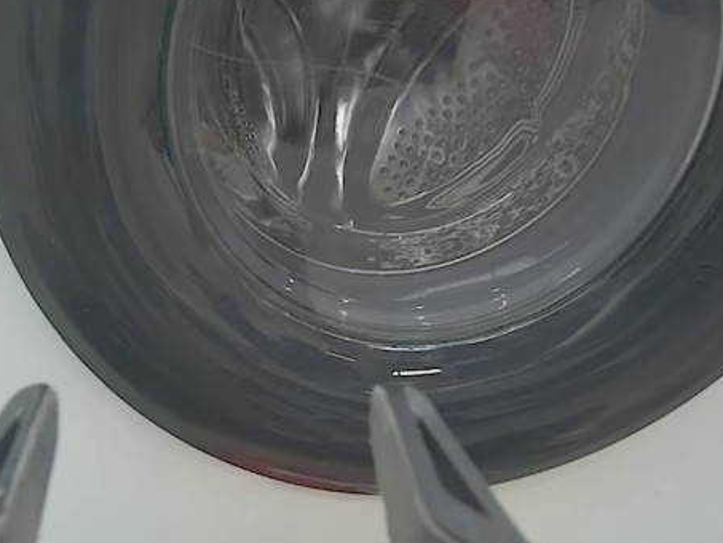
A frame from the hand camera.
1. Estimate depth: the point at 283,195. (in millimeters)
Roughly 479 millimeters from the viewpoint.
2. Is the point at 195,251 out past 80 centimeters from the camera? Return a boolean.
False
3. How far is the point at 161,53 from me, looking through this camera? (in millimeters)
About 407 millimeters.
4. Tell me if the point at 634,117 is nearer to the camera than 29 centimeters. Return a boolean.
False
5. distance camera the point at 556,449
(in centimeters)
52.0 centimeters, roughly.
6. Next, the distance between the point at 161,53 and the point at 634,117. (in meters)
That's roughly 0.275 meters.
